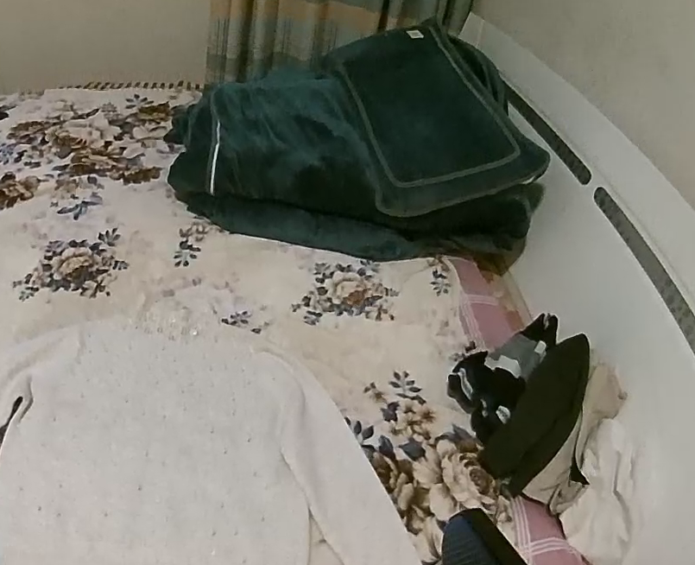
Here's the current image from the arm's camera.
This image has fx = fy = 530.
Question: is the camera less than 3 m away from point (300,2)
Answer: yep

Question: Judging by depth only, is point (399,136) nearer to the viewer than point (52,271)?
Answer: nope

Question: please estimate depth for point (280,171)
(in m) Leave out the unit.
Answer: 1.153

